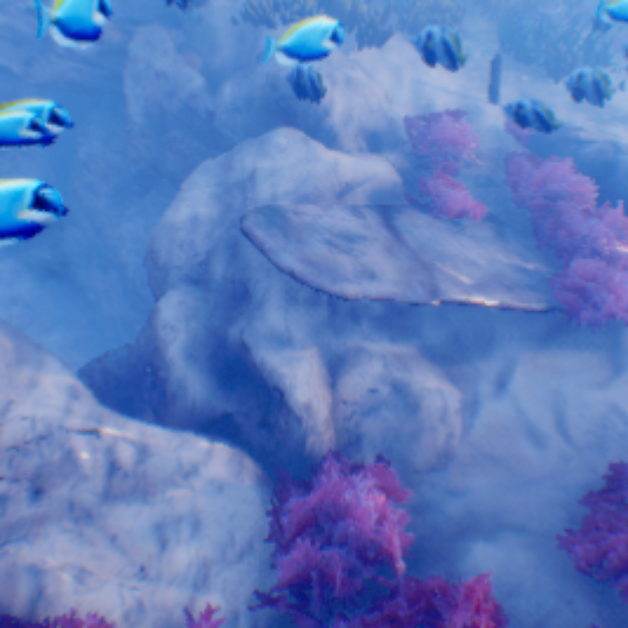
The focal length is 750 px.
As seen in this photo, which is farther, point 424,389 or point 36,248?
point 36,248

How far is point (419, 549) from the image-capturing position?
6740mm

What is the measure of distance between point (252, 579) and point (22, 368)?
3311 mm

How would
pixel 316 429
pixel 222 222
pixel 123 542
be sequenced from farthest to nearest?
pixel 222 222 > pixel 316 429 > pixel 123 542

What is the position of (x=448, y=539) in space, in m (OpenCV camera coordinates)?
(1.14, 1.86, 6.78)

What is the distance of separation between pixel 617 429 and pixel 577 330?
1.50m

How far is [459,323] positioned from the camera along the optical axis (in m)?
9.05

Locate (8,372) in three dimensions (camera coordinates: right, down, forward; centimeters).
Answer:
(-308, 54, 776)

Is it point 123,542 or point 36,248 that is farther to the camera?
point 36,248

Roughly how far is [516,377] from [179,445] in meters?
3.61

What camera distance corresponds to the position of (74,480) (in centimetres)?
710

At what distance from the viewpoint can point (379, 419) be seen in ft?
26.1

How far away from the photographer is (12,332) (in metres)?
8.16

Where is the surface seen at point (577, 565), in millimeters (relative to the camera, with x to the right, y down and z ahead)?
(2055, 1904, 6241)

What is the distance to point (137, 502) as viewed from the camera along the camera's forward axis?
6932mm

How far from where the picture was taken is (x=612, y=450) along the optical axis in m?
7.34

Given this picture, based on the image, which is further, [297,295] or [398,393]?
[297,295]

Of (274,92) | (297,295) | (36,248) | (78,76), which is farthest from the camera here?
(36,248)

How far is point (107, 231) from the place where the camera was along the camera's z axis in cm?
1370

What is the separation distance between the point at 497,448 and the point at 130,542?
11.5 feet

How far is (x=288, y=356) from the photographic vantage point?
8086 mm

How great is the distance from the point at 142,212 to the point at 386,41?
214 inches

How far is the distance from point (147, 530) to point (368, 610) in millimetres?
1978
